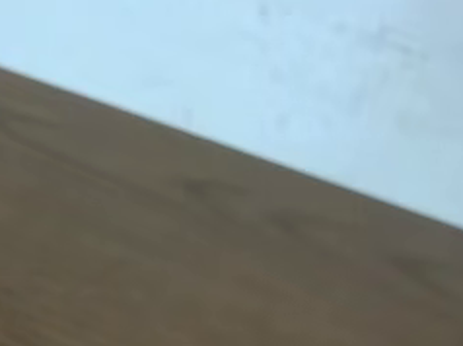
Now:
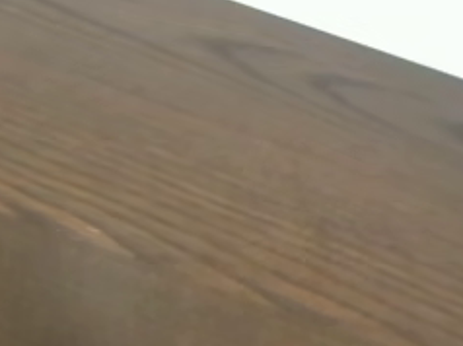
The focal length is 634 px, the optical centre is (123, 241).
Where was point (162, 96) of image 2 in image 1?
[141, 238]
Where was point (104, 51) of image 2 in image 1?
[90, 195]
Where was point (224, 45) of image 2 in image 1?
[199, 185]
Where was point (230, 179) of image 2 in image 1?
[198, 321]
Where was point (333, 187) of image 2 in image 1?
[291, 326]
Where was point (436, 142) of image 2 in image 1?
[388, 278]
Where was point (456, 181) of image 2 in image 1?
[404, 317]
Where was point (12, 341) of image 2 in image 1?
out of view
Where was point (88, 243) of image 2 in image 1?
out of view
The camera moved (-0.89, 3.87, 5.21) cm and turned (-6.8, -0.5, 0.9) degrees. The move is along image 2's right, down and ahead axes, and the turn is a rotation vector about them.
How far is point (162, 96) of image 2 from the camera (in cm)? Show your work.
Same point in image 1: (141, 238)
Lens distortion: small
Without the rotation = (141, 238) rotated by (6.8, 0.5, -0.9) degrees = (146, 162)
Parallax in y = 162 - 96 = 66 px
Pixels from centre = 162 - 241 = -79 px
Depth = (focal length * move down - pixels from centre * move ahead) / parallax = (634 * 3.87 - (-79) * 5.21) / 66 = (2453.58 - (-411.59)) / 66 = 2865.17 / 66 = 43.4 cm
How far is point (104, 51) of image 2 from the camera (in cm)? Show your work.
Same point in image 1: (90, 195)
Lens distortion: small
Without the rotation = (90, 195) rotated by (6.8, 0.5, -0.9) degrees = (94, 119)
Parallax in y = 119 - 51 = 68 px
Pixels from centre = 119 - 241 = -122 px
Depth = (focal length * move down - pixels from centre * move ahead) / parallax = (634 * 3.87 - (-122) * 5.21) / 68 = (2453.58 - (-635.62)) / 68 = 3089.2 / 68 = 45.4 cm
